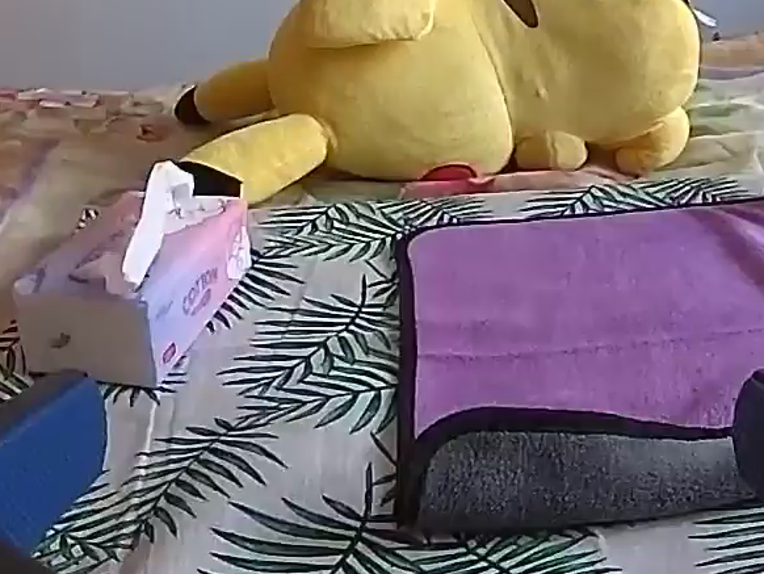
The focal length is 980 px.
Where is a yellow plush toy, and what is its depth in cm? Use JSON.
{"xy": [483, 67], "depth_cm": 83.0}
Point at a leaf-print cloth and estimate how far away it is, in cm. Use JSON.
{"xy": [285, 334], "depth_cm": 55.5}
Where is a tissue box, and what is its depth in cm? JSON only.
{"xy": [143, 292], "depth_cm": 49.1}
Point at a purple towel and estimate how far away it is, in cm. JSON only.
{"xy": [641, 313], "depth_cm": 54.5}
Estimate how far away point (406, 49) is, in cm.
80.4
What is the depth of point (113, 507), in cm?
40.2
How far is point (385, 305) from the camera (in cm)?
58.9
